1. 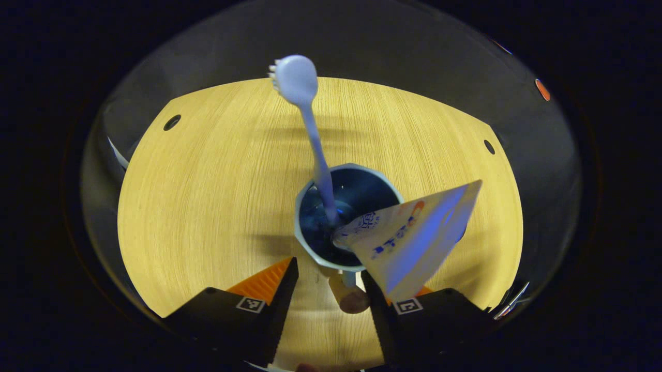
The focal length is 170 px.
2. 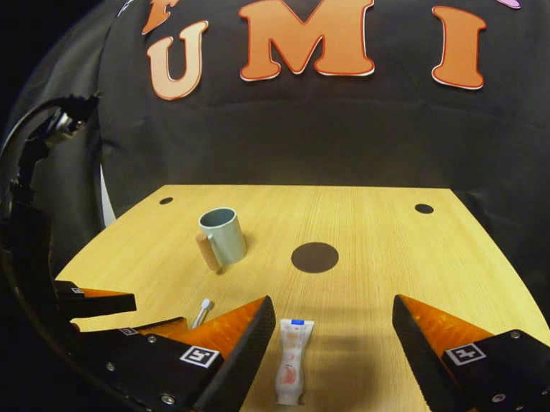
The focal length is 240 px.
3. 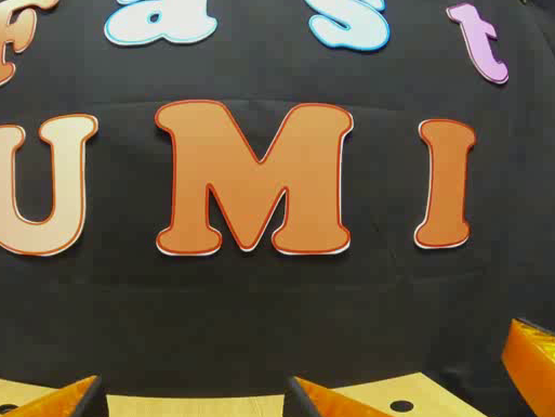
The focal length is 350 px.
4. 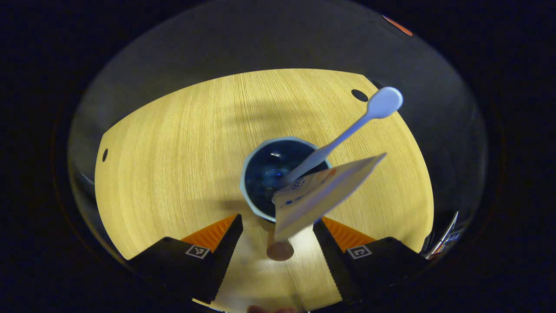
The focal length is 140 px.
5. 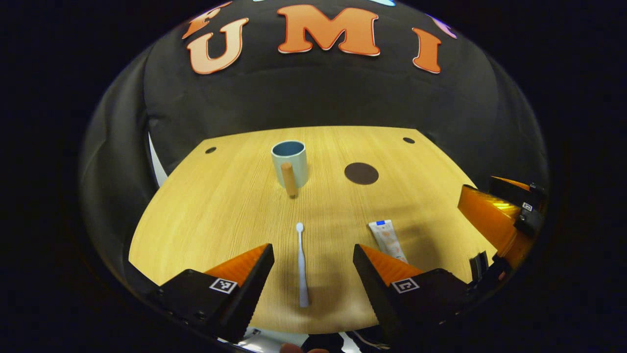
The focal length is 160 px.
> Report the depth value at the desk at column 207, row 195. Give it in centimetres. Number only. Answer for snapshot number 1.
23.1
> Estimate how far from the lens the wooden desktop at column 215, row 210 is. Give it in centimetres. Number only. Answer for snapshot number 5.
32.5
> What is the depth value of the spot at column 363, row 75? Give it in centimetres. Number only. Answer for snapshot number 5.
44.7
